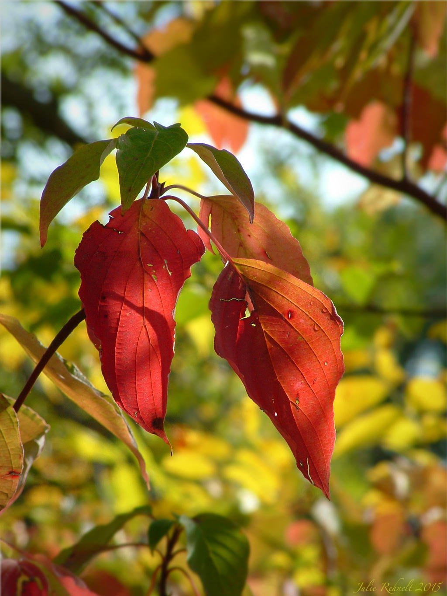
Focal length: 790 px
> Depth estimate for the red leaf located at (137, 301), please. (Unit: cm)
27.7 cm
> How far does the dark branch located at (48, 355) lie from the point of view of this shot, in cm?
28.7 cm
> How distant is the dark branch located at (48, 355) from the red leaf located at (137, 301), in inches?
1.6 in
